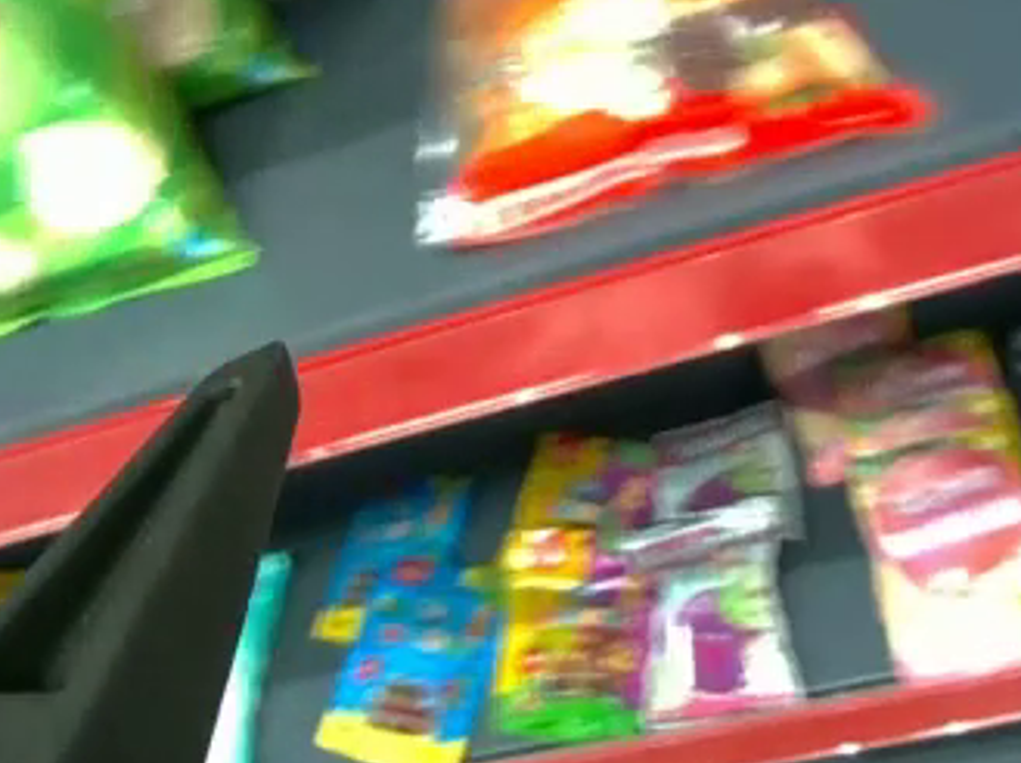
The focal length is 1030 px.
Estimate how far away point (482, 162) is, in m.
0.396
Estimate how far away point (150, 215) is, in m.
0.438
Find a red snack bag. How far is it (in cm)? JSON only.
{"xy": [653, 54], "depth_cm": 36.4}
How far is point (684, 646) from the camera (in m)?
0.708
